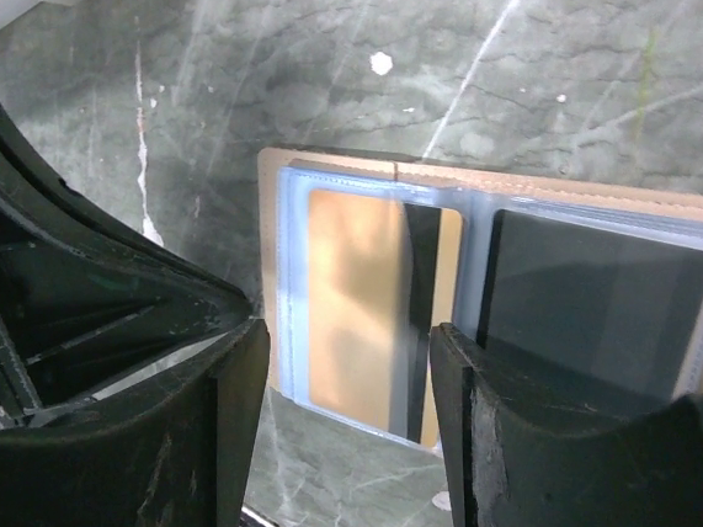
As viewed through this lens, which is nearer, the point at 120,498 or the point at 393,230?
the point at 120,498

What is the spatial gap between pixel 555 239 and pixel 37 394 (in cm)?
16.6

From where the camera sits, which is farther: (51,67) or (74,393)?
(51,67)

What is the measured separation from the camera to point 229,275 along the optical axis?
21.4 cm

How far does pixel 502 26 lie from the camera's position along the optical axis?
12.9cm

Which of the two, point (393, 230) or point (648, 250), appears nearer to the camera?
point (648, 250)

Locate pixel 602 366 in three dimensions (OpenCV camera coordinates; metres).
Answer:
(0.070, 0.028, 0.131)

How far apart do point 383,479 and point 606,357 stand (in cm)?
10.9

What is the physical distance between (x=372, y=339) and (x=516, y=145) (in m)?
0.080

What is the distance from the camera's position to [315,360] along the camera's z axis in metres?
0.190

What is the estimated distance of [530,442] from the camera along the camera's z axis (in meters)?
0.059

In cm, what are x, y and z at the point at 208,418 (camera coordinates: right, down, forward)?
(-2.8, 3.1, 9.6)

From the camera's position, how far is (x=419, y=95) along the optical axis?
147mm

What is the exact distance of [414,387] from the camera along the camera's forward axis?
168 mm

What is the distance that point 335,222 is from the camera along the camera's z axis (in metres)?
0.168

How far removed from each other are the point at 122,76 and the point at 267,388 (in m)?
0.153

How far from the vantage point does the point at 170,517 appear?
7.8 centimetres

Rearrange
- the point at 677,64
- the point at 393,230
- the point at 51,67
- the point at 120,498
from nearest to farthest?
the point at 120,498 → the point at 677,64 → the point at 393,230 → the point at 51,67

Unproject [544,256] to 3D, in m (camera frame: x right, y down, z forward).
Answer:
(0.054, -0.002, 0.133)

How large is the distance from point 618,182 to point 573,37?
39mm

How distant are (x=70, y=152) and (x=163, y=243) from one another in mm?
76

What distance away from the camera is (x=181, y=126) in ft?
0.673

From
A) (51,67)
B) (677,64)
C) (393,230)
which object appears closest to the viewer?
(677,64)
